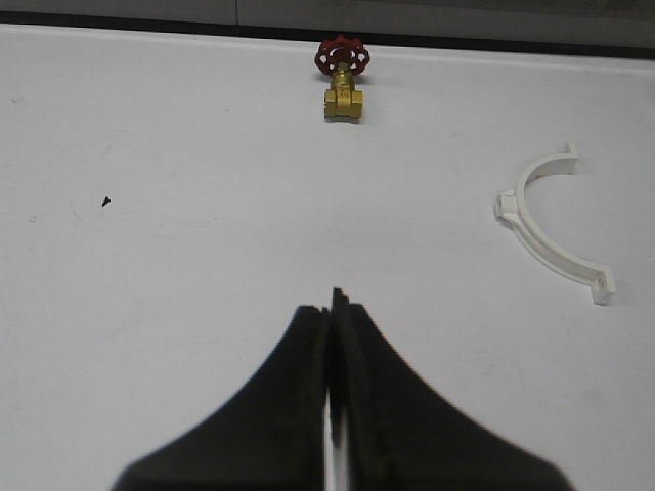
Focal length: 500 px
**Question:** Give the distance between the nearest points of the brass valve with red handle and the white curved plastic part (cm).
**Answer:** 14.2

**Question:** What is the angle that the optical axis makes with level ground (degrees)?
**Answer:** 56

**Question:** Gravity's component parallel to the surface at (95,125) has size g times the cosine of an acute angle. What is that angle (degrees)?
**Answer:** 90

